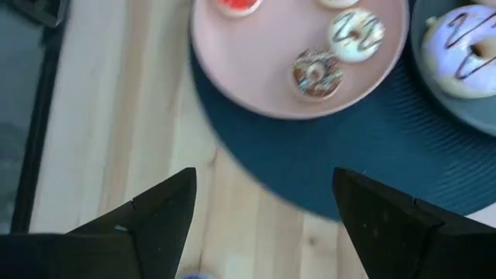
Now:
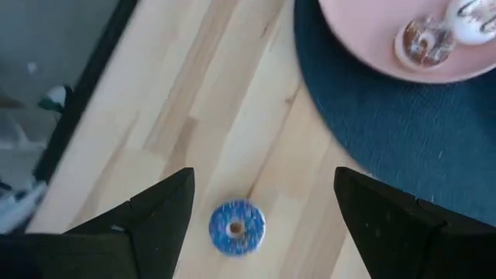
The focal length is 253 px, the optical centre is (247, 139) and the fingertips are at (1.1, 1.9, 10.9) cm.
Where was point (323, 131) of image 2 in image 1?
[251, 183]
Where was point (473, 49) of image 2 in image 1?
[361, 67]
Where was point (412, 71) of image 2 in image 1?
[312, 105]
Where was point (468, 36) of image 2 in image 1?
[351, 56]
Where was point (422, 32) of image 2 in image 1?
[308, 66]
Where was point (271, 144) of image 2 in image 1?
[207, 210]
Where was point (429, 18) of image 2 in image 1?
[310, 53]
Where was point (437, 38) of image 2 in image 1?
[323, 68]
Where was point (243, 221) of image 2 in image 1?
out of view
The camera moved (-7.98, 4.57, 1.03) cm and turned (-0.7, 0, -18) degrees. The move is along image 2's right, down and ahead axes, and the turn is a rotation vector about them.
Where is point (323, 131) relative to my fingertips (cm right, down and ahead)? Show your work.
In image 1: (251, 183)
Lens distortion: small
Without the rotation = (251, 183) rotated by (0.7, 0, 18) degrees = (238, 179)
Shift in x = 238 - 323 = -85 px
Pixels from centre = 238 - 247 = -9 px
Depth = (focal length · move right - pixels from centre · move ahead) / shift = (253 · (-7.98) - (-9) · 1.03) / (-85) = (-2018.94 - (-9.27)) / (-85) = -2009.67 / (-85) = 23.6 cm
Right of the camera = (x - centre x) · depth / focal length = (323 - 247) · 23.6 / 253 = 7.1 cm
Down from the camera = (y - centre y) · depth / focal length = (131 - 139) · 23.6 / 253 = -0.7 cm
Offset = (right, down, depth) - fingertips = (7.1, -0.7, 23.6) - (1.1, 1.9, 10.9) = (6.0, -2.6, 12.7) cm
Between the fingers? no
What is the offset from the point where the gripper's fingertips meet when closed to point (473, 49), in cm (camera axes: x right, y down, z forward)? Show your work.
In image 1: (361, 67)
Lens distortion: small
Without the rotation = (361, 67) rotated by (0.7, 0, 18) degrees = (378, 103)
Shift in x = 378 - 473 = -95 px
Pixels from centre = 378 - 247 = 131 px
Depth = (focal length · move right - pixels from centre · move ahead) / shift = (253 · (-7.98) - 131 · 1.03) / (-95) = (-2018.94 - 134.93) / (-95) = -2153.87 / (-95) = 22.7 cm
Right of the camera ≈ 20.5 cm
Down from the camera ≈ -8.1 cm
Offset = (right, down, depth) - fingertips = (20.5, -8.1, 22.7) - (1.1, 1.9, 10.9) = (19.4, -10.0, 11.8) cm
Between the fingers? no
